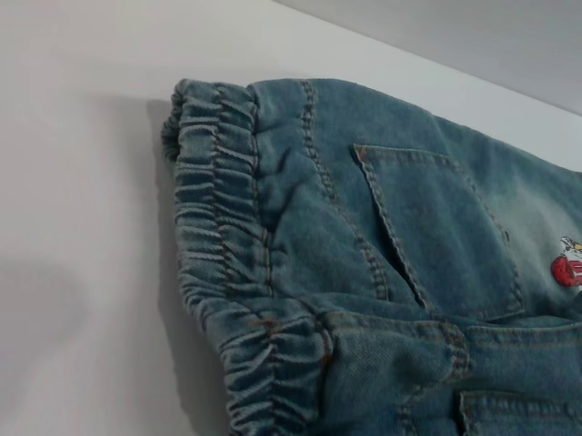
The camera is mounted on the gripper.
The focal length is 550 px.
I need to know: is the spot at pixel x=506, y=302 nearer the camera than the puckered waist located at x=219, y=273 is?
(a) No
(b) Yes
(a) No
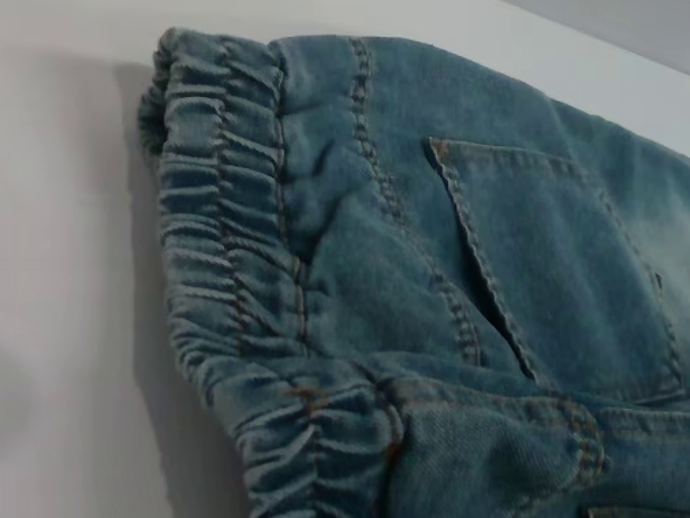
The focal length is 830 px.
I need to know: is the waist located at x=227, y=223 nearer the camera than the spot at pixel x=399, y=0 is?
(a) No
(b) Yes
(b) Yes
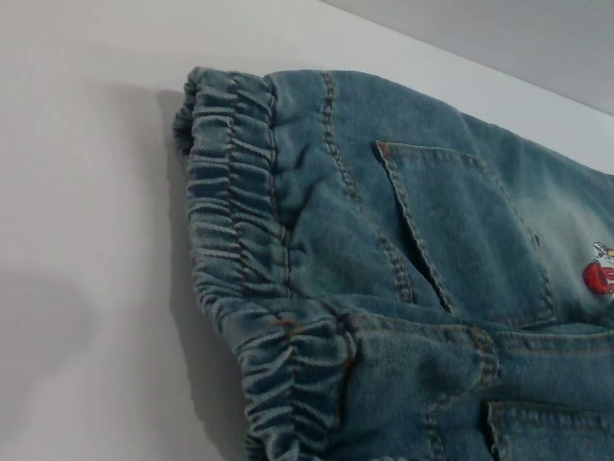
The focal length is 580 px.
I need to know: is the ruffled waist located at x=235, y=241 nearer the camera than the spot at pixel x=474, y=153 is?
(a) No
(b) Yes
(b) Yes
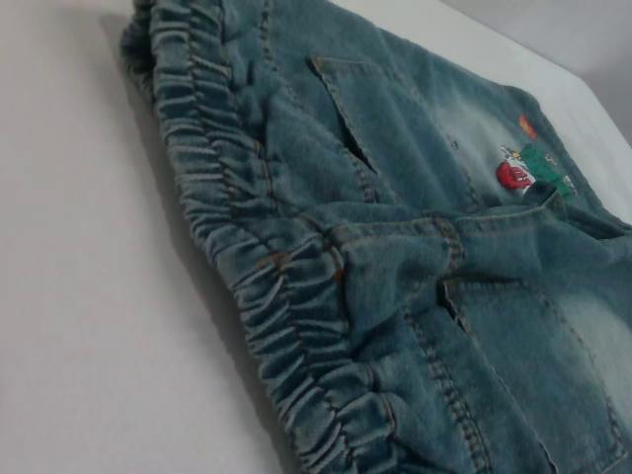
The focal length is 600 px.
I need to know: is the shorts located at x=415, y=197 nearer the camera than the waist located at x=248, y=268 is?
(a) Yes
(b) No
(b) No
